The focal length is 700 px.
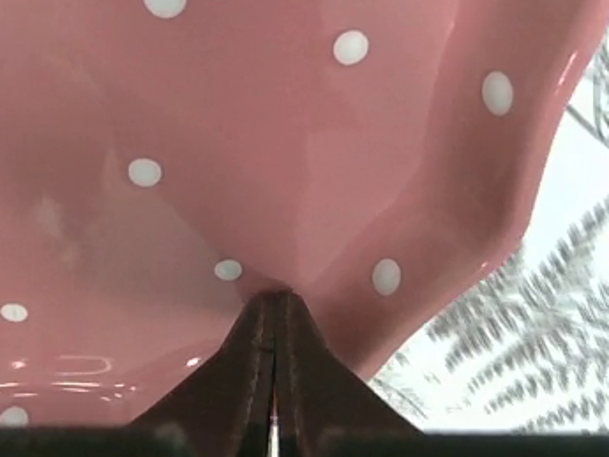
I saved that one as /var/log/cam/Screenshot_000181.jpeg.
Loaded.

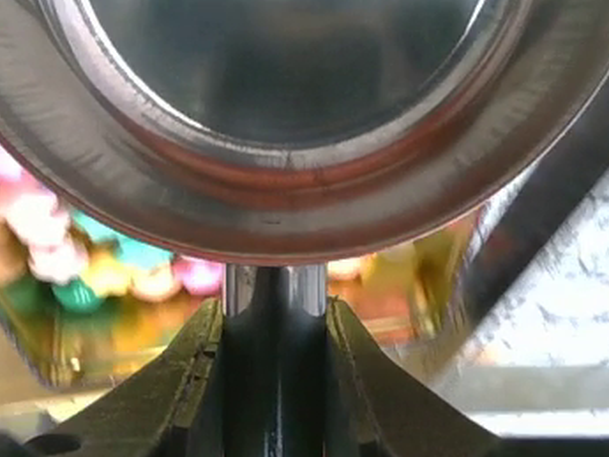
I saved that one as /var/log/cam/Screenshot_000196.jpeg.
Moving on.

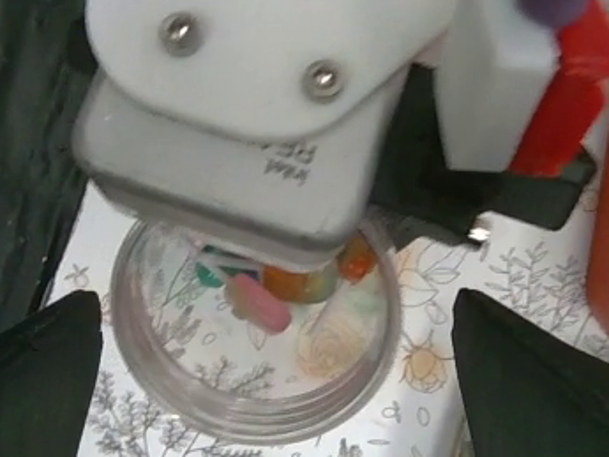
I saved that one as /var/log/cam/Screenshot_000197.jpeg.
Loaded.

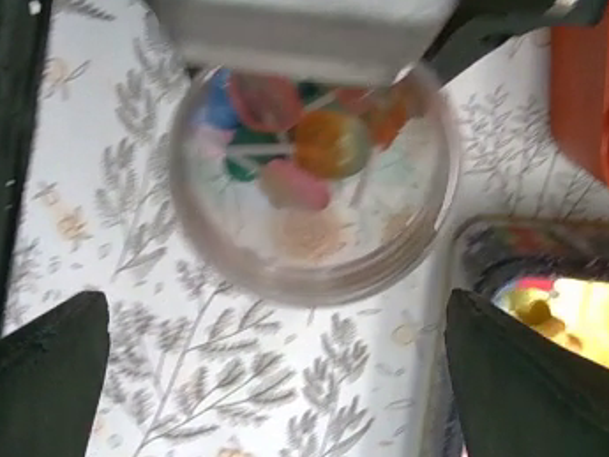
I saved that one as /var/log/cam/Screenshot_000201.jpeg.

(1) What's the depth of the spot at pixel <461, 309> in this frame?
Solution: The camera is 13.9 centimetres from the spot at pixel <461, 309>.
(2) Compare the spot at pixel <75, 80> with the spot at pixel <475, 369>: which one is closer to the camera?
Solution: The closer one is the spot at pixel <475, 369>.
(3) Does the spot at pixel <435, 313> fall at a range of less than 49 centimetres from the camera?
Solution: Yes
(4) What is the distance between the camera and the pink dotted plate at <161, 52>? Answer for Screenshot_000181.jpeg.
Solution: I'd say 11.2 centimetres.
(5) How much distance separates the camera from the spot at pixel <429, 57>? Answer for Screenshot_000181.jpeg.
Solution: 11.6 centimetres.
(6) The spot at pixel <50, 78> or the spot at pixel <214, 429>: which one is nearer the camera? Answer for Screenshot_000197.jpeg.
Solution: The nearer one is the spot at pixel <214, 429>.
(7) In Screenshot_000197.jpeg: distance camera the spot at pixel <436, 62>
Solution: The depth is 9.6 centimetres.
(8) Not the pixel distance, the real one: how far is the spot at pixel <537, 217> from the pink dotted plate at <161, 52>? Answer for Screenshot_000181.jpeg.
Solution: About 8.8 centimetres, straight-line.
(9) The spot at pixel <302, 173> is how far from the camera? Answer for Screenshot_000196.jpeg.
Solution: Around 11.8 centimetres.
